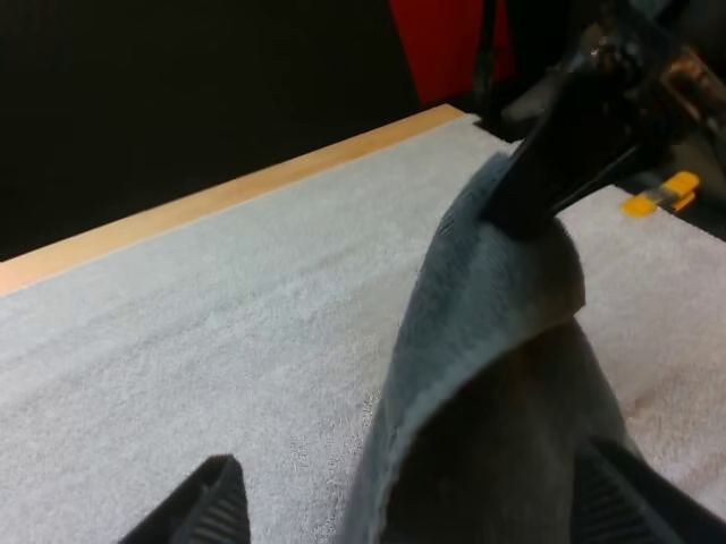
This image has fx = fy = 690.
Query: What is the depth value of point (x=61, y=304)? Use a full sentence.
Result: From the lens, point (x=61, y=304) is about 52.1 centimeters away.
Query: What distance is there between point (x=286, y=499) and point (x=61, y=304)? Use a full sentence.
Result: From point (x=286, y=499) to point (x=61, y=304) it is 23.7 centimeters.
Query: Distance from camera: which is greater, point (x=286, y=499) or point (x=597, y=240)? Use a full sentence.
Result: Given point (x=286, y=499) and point (x=597, y=240), the farther one from the lens is point (x=597, y=240).
